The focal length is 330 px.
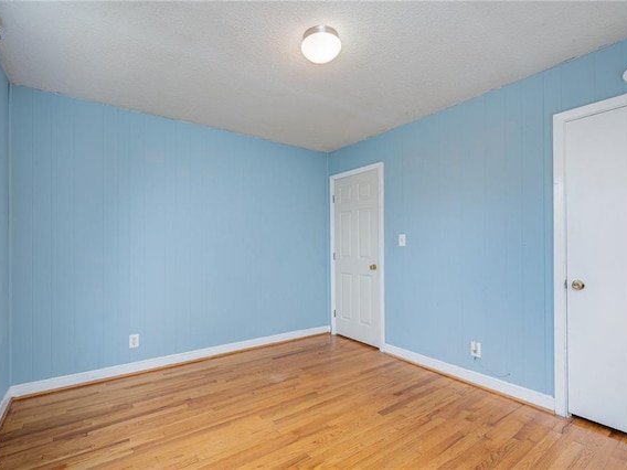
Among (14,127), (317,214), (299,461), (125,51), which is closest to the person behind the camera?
(299,461)

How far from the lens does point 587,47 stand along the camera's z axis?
84.6 inches

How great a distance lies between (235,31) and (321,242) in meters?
2.85

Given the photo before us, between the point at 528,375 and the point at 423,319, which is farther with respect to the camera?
the point at 423,319

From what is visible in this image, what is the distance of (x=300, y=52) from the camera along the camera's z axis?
2.14 m

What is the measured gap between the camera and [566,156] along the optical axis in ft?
7.54

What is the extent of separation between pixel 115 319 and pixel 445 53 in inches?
133

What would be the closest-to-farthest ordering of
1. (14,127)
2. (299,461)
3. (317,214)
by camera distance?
1. (299,461)
2. (14,127)
3. (317,214)

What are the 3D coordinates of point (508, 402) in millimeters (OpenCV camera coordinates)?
(1456, 1252, 2474)

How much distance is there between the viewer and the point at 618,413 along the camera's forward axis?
2.08 metres

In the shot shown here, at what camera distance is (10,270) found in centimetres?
245

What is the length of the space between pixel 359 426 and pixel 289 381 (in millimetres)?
868

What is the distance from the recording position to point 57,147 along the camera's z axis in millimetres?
2667

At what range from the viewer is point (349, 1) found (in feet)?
5.59

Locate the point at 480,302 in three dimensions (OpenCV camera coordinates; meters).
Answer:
(1.41, 0.57, 2.79)

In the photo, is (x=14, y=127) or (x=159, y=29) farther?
(x=14, y=127)

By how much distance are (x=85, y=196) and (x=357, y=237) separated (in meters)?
2.82

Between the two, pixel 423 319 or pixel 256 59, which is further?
pixel 423 319

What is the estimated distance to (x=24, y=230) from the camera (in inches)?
99.2

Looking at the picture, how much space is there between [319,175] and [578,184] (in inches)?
110

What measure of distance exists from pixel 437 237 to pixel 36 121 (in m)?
3.59

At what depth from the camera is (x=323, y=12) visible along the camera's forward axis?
5.81 ft

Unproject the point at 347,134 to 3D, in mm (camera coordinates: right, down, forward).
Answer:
(380, -1149, 3713)
